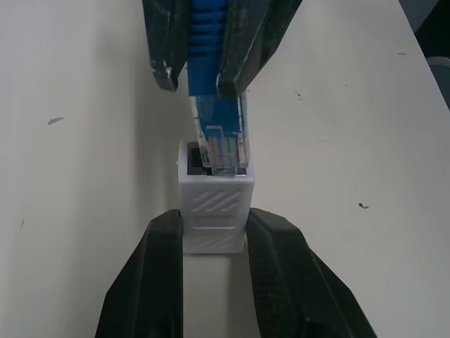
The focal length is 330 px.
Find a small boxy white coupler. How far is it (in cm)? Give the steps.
Location: (214, 201)
Opposite edges: (180, 197), (251, 197)
Size in pixels = 251 - 180 = 71 px
Physical size ≈ 1.9 cm
Distance from the camera = focal length · physical size / size in pixels = 330 · 1.9 / 71 = 8.8 cm
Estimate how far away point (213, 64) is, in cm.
6.8
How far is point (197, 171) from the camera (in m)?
0.086
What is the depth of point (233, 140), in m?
0.076
